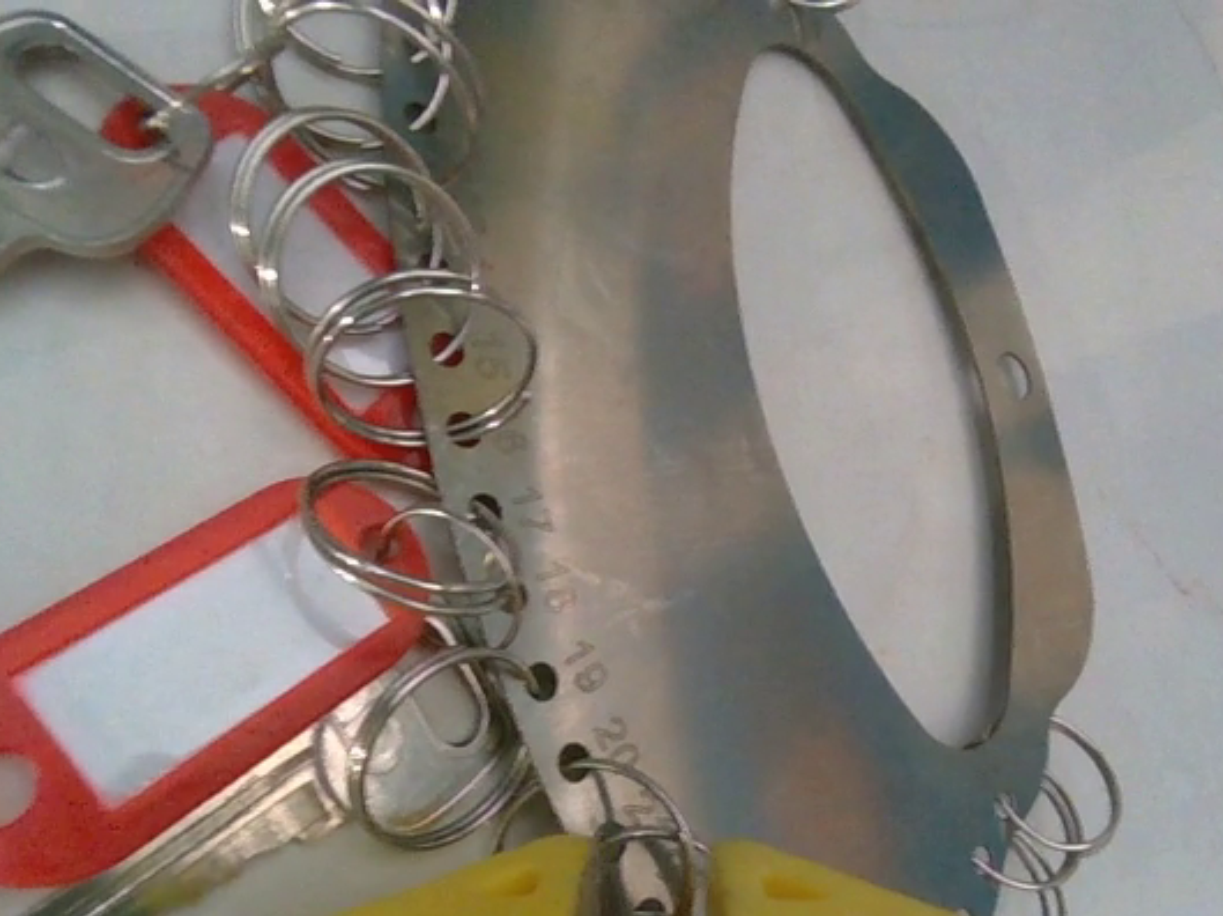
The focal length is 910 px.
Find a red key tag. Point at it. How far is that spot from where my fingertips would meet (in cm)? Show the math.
Where the fingertips would meet: at (651, 880), depth: about 9.4 cm
Red key tag: at (142, 692), depth: about 8.4 cm
Forward = object depth - fingertip depth = 8.4 - 9.4 = -1.0 cm
Right of the fingertips: about -4.7 cm
Down from the fingertips: about -2.1 cm
Distance = sqrt(forward^2 + right^2 + down^2) = sqrt((-1.0)^2 + (-4.7)^2 + (-2.1)^2) = 5.2 cm
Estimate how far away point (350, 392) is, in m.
0.099
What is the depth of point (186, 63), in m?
0.096
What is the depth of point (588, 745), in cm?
10.4
